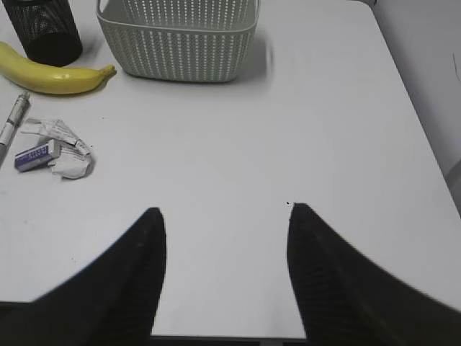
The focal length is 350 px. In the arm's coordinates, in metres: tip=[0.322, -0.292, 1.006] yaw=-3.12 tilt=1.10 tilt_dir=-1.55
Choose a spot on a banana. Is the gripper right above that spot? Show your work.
Banana: pixel (51, 76)
Where the gripper would land: below the picture
Error right in the picture ≈ -0.217 m
Error up in the picture ≈ 0.311 m
Picture right, in the arm's axes = (cos(yaw), sin(yaw)) = (cos(-3.12), sin(-3.12)) = (-1.000, -0.022)
Picture up, in the arm's axes = (-sin(yaw), cos(yaw)) = (0.022, -1.000)
Move = error right × picture right + error up × picture up = -0.217 × (-1.000, -0.022) + 0.311 × (0.022, -1.000) = (0.224, -0.306) m
Goal = tip + move = (0.322, -0.292) + (0.224, -0.306) = (0.546, -0.598) m
Distance to move = √(0.224² + (-0.306)²) = 0.379 m
Lined up (within 0.02 m)? 0.379 ≥ 0.02, so no
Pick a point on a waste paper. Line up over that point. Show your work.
Waste paper: pixel (71, 166)
Where the gripper would land: below the picture
Error right in the picture ≈ -0.171 m
Error up in the picture ≈ 0.190 m
Picture right, in the arm's axes = (cos(yaw), sin(yaw)) = (cos(-3.12), sin(-3.12)) = (-1.000, -0.022)
Picture up, in the arm's axes = (-sin(yaw), cos(yaw)) = (0.022, -1.000)
Move = error right × picture right + error up × picture up = -0.171 × (-1.000, -0.022) + 0.190 × (0.022, -1.000) = (0.175, -0.186) m
Goal = tip + move = (0.322, -0.292) + (0.175, -0.186) = (0.497, -0.478) m
Distance to move = √(0.175² + (-0.186)²) = 0.255 m
Lined up before the move (within 0.02 m)? 0.255 ≥ 0.02, so no
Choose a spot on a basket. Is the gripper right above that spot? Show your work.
Basket: pixel (179, 43)
Where the gripper would land: below the picture
Error right in the picture ≈ -0.054 m
Error up in the picture ≈ 0.325 m
Picture right, in the arm's axes = (cos(yaw), sin(yaw)) = (cos(-3.12), sin(-3.12)) = (-1.000, -0.022)
Picture up, in the arm's axes = (-sin(yaw), cos(yaw)) = (0.022, -1.000)
Move = error right × picture right + error up × picture up = -0.054 × (-1.000, -0.022) + 0.325 × (0.022, -1.000) = (0.061, -0.324) m
Goal = tip + move = (0.322, -0.292) + (0.061, -0.324) = (0.383, -0.616) m
Distance to move = √(0.061² + (-0.324)²) = 0.330 m
Lined up (within 0.02 m)? 0.330 ≥ 0.02, so no
